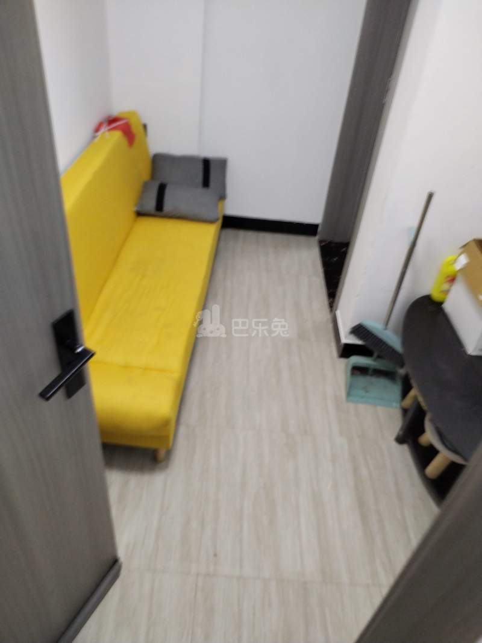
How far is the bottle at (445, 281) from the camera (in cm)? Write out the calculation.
Edges: (456, 254), (436, 302)
Physical size ≈ 22.5 cm
Size in pixels = √((456 − 436)² + (302 − 254)²) = 52 px
Focal length ≈ 480 px
Distance from the camera = focal length × physical size ÷ size in pixels = 480 × 22.5 ÷ 52 = 207.7 cm
